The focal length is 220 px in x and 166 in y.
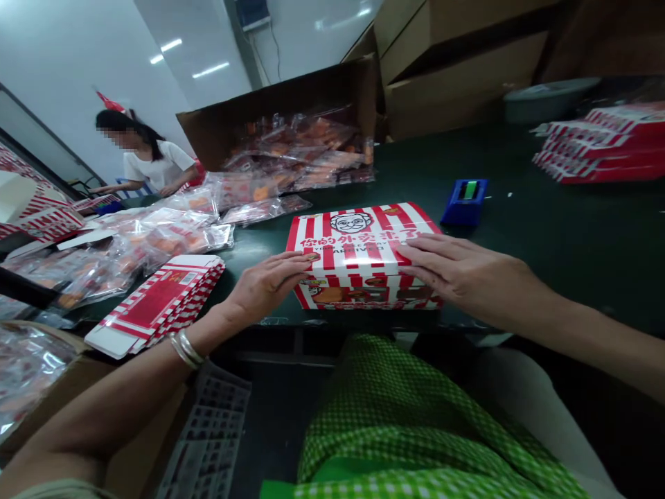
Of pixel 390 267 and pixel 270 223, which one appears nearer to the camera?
pixel 390 267

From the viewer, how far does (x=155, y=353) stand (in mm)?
187

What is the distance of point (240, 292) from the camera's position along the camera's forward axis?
0.23m

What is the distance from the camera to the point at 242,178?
0.79 meters

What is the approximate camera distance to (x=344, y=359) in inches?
20.36

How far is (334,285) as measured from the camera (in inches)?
12.22

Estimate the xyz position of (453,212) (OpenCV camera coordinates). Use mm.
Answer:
(234, -101, 531)

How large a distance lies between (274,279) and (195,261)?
338mm

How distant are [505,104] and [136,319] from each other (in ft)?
5.24

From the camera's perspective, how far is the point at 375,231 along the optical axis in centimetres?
34.6

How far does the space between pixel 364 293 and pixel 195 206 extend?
27.94 inches

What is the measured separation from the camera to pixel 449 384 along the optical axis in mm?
447

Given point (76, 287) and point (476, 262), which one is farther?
point (76, 287)

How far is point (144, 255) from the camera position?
1.621 feet

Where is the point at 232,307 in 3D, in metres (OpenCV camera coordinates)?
(-0.114, 0.090, 0.232)

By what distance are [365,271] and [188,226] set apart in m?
0.57

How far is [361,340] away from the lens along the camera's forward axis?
0.56 metres

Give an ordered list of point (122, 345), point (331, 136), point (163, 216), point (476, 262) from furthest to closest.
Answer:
point (331, 136), point (163, 216), point (122, 345), point (476, 262)

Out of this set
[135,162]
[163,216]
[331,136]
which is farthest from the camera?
[135,162]

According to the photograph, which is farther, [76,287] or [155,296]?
[76,287]

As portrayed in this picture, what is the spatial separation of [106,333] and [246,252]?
36.9cm

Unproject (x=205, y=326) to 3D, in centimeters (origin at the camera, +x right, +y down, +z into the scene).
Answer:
(-14.2, 11.7, 22.2)

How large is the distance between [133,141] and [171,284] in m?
1.33
